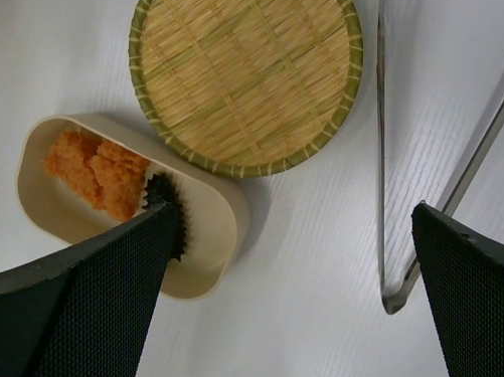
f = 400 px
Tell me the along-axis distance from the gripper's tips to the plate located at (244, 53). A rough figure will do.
173mm.

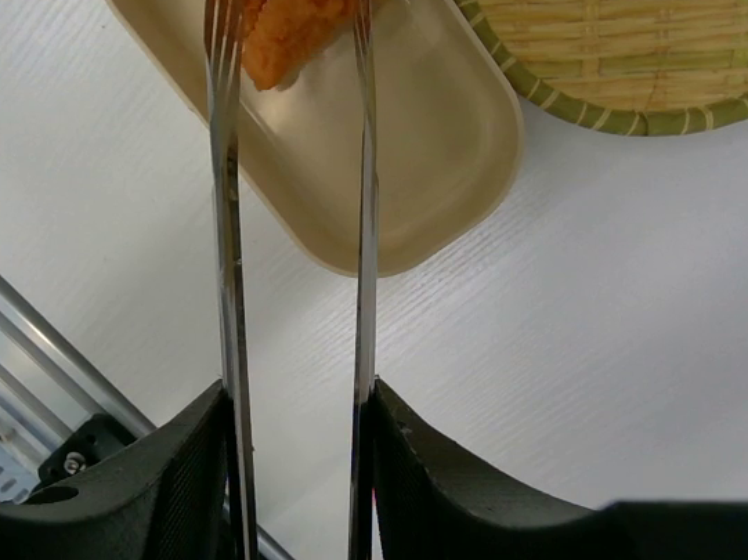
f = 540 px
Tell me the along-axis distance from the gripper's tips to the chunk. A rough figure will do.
145mm.

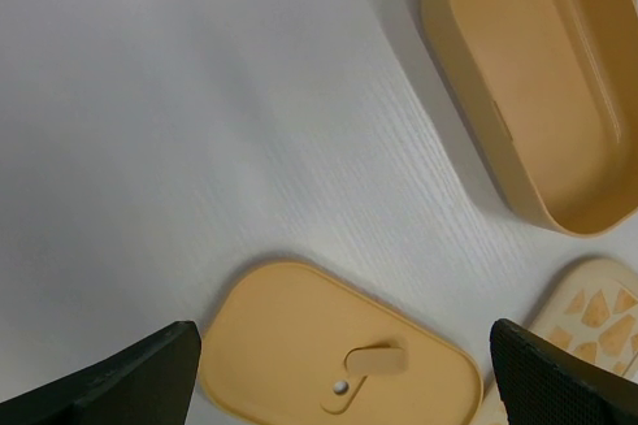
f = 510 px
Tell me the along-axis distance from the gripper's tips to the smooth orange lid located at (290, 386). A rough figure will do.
63mm.

